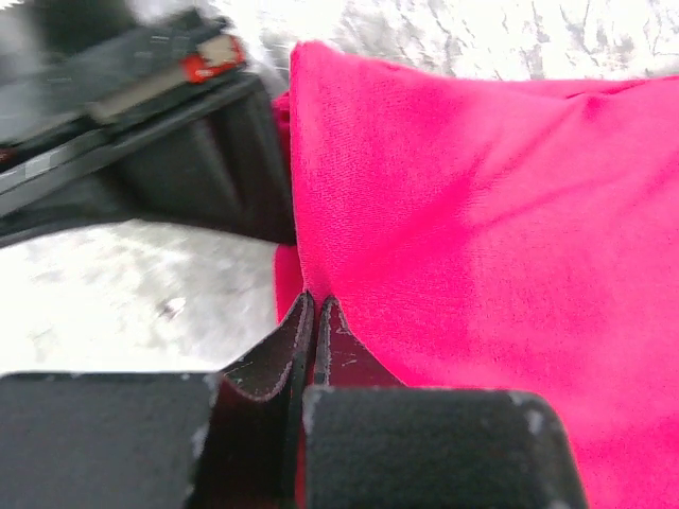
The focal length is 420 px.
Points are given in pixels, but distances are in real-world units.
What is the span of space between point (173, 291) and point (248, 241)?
4.9cm

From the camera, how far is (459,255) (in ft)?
0.62

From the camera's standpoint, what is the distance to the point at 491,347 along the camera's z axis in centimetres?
19.1

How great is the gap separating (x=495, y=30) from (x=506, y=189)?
79 mm

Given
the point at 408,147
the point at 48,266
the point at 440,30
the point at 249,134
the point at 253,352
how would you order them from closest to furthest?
the point at 253,352, the point at 249,134, the point at 408,147, the point at 440,30, the point at 48,266

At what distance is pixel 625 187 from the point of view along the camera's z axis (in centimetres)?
19.3

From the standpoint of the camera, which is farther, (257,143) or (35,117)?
(257,143)

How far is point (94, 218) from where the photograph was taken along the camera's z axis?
0.13 m

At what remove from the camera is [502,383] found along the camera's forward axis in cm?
19.0

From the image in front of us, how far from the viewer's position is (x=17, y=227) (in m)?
0.12

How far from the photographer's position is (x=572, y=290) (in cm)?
19.4

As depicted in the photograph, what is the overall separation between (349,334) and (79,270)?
18.2 centimetres

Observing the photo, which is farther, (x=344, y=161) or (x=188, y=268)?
(x=188, y=268)

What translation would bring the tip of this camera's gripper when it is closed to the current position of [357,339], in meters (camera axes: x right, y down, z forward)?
(0.011, 0.003, -0.048)

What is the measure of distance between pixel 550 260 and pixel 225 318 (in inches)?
6.39

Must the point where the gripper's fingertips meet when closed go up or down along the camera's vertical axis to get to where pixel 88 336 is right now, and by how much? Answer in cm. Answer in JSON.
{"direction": "down", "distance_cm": 2.5}

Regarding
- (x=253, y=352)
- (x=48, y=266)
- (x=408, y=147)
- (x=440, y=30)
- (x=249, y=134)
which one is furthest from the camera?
(x=48, y=266)

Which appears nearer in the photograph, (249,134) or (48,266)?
(249,134)

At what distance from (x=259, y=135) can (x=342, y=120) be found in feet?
0.11

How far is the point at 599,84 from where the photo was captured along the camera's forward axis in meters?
0.19

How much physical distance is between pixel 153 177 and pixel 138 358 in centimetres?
12.2

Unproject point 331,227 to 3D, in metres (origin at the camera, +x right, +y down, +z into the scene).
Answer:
(-0.002, -0.012, 0.162)

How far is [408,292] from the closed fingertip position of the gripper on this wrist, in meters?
0.05

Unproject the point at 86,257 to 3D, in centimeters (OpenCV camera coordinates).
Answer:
(-13.4, 0.0, 21.9)

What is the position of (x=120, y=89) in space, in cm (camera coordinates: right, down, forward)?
(-5.9, -4.6, 11.2)

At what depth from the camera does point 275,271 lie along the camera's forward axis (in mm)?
207

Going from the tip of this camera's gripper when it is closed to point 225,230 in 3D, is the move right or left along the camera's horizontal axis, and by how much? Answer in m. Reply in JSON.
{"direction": "left", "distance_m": 0.039}
